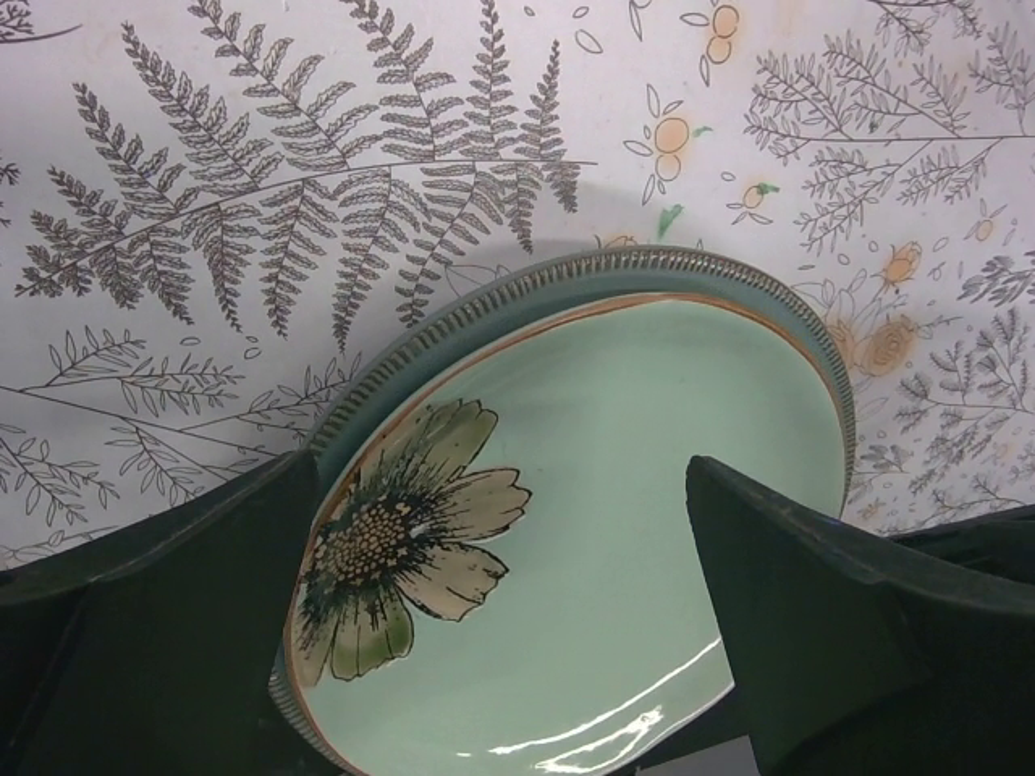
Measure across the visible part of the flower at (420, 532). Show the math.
Real span ≈ 8.8 cm
Edge pixels: (330, 665), (497, 421)
Span in pixels = √((497 − 330)² + (665 − 421)²) = 296 px
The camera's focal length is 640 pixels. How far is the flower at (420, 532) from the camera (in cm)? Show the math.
Distance from the camera = focal length × real span / span in pixels = 640 × 8.8 / 296 = 19.0 cm
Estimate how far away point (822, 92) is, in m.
0.220
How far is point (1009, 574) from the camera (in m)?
0.398
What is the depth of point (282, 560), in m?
0.128
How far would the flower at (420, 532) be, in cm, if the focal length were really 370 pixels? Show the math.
Distance from the camera = focal length × real span / span in pixels = 370 × 8.8 / 296 = 11.0 cm
